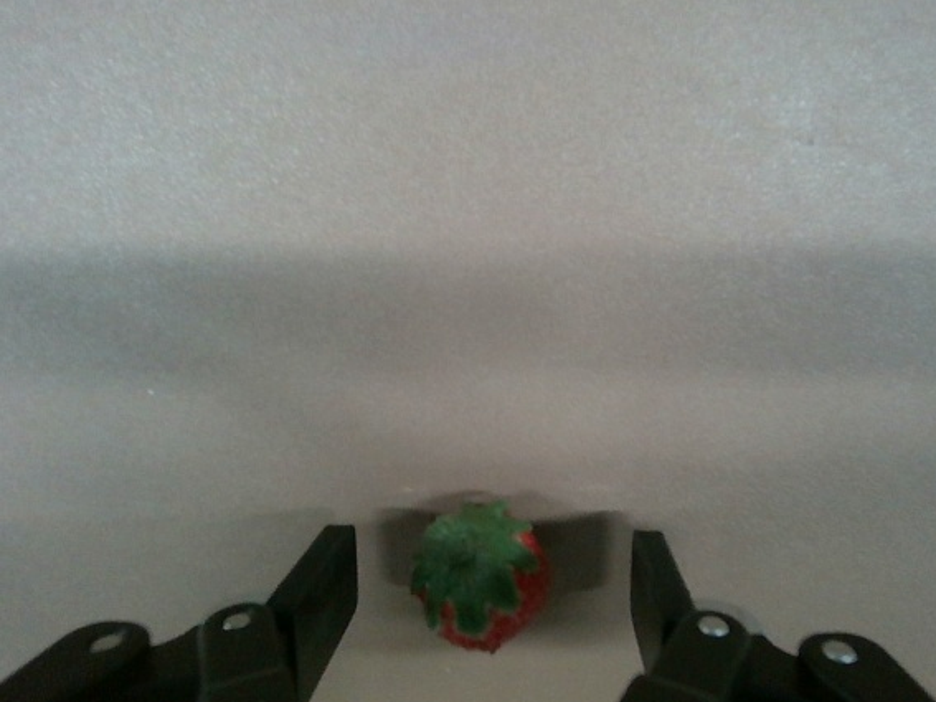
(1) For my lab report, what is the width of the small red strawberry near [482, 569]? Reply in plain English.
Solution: The width of the small red strawberry near [482, 569] is 32 mm.
